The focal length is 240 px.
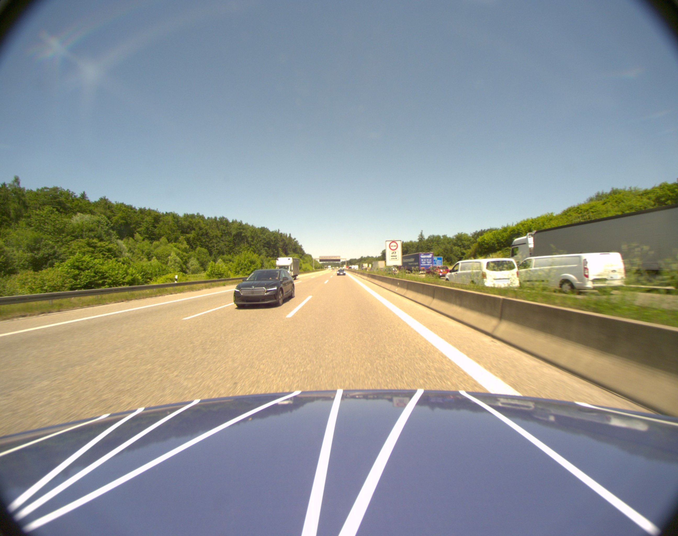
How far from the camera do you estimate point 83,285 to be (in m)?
22.5

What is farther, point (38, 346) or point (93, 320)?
point (93, 320)

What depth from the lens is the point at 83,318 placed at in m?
9.35

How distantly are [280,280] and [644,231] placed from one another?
17.6 m

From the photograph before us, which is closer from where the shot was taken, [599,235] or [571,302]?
[571,302]

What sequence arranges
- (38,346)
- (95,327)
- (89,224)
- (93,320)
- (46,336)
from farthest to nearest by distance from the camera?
(89,224)
(93,320)
(95,327)
(46,336)
(38,346)

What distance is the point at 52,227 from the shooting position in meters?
36.4

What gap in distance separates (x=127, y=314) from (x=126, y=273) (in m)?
21.5

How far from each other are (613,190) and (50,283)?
84.6m

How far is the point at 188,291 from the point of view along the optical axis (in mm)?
19462

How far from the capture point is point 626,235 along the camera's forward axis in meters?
12.2

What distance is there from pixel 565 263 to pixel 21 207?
123m

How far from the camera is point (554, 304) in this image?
5.00 metres

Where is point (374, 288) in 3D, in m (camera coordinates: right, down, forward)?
(2.72, 1.40, 18.87)

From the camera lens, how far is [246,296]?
9491 mm

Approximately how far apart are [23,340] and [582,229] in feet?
81.7

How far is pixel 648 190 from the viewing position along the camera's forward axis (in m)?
24.7

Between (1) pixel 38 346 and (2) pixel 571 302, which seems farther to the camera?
(1) pixel 38 346

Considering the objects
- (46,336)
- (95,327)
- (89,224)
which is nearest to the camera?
(46,336)

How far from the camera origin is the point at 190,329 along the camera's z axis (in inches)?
276

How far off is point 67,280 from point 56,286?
3.75 ft

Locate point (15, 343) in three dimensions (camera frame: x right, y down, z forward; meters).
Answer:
(-8.38, 1.87, 6.14)

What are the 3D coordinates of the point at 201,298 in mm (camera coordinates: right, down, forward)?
(-8853, 1763, 15187)
